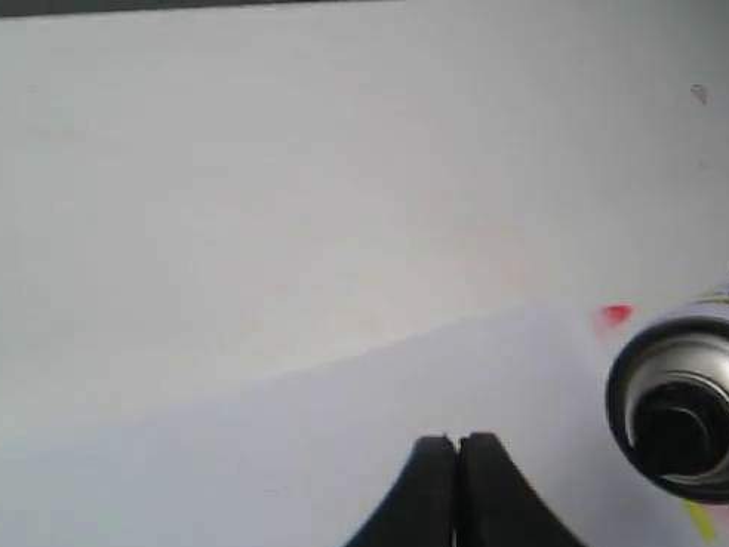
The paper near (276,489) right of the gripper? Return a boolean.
False

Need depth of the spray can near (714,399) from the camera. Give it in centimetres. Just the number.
21.9

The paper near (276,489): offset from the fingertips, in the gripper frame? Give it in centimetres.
left by 8.0; down by 11.2; forward by 17.9

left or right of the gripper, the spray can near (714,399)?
right

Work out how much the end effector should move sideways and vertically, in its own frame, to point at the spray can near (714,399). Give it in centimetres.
right by 7.7; down by 2.7

